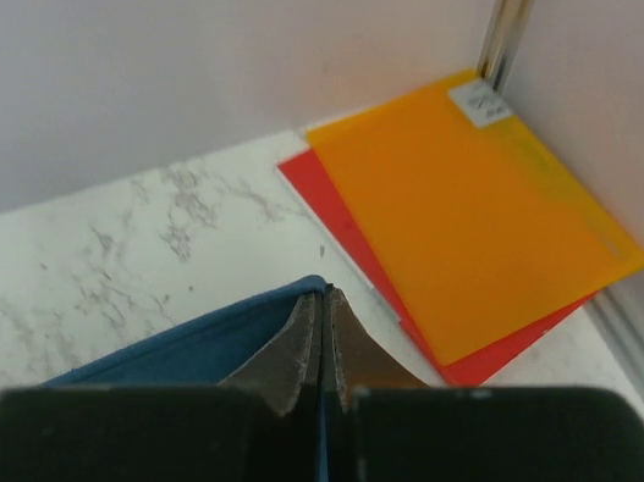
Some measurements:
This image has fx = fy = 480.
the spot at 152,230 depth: 53.9 cm
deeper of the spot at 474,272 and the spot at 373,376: The spot at 474,272
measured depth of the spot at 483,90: 58.9 cm
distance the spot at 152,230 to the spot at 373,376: 50.1 cm
